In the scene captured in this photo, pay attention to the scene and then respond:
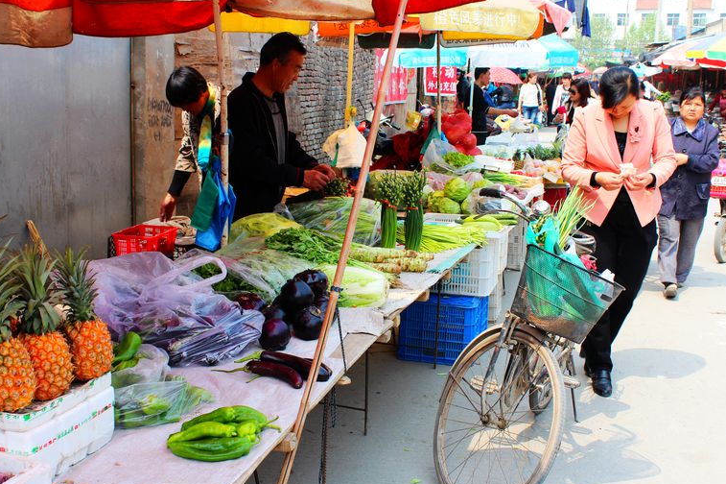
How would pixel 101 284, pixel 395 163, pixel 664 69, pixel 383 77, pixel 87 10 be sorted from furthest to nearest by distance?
pixel 664 69, pixel 395 163, pixel 87 10, pixel 101 284, pixel 383 77

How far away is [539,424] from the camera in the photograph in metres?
4.98

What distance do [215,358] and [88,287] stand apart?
2.50ft

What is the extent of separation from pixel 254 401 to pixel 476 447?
2101mm

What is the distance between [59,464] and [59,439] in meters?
0.08

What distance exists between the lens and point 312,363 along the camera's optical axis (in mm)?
3085

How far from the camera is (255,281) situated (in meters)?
4.04

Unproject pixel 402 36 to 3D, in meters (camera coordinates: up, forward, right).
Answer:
(2.91, 10.70, 0.56)

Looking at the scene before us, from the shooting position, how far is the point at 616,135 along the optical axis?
17.5 ft

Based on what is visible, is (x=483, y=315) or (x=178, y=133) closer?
(x=483, y=315)

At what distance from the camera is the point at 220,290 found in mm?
3987

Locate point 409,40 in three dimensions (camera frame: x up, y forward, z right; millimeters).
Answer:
(2865, 10774, 656)

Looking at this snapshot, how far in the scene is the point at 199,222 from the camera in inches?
181

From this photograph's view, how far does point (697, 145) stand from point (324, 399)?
578 centimetres

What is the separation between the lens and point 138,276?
143 inches

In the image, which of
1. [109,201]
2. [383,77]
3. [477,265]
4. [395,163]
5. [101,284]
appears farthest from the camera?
[395,163]

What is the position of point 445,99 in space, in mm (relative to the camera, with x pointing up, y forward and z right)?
(5068, 26909, 2933)

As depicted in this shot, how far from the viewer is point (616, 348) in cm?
662

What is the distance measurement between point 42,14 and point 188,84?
143 cm

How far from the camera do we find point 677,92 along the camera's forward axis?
3500 cm

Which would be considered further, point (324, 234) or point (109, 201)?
point (109, 201)

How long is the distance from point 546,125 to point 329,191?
97.2 feet

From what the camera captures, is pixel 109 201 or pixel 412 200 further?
pixel 109 201
